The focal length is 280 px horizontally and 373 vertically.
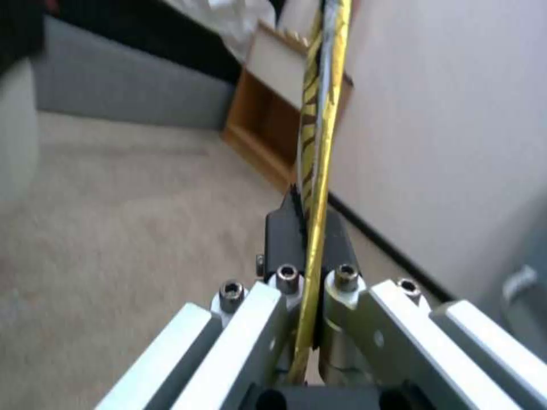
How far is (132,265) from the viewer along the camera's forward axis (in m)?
0.536

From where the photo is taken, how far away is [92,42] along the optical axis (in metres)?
0.767

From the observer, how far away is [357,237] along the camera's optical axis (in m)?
1.292

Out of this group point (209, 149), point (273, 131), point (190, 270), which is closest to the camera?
point (190, 270)

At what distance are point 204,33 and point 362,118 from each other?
2.531 feet

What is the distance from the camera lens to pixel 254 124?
146.5 cm

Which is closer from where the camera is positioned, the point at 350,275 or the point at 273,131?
the point at 350,275

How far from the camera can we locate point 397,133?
126.6cm

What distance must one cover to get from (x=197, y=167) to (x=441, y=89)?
1.047 meters

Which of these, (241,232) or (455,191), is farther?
(455,191)

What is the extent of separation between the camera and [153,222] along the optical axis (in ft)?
2.149

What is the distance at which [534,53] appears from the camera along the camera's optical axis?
1.031 meters

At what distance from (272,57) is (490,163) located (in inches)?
37.40

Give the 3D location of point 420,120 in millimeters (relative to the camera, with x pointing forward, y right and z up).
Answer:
(1220, 653, 286)

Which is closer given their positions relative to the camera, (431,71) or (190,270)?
(190,270)

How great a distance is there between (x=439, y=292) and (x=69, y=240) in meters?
1.341

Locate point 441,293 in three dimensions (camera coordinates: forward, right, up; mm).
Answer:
(1213, 740, -289)

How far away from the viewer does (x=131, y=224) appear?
61.4cm

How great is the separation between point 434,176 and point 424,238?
0.209 metres

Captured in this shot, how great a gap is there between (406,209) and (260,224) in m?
0.739

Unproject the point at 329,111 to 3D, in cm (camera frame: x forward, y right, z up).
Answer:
(11.1, 2.2, 2.9)

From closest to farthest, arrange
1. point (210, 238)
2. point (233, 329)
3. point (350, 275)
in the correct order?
point (233, 329)
point (350, 275)
point (210, 238)

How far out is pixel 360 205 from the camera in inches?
53.42
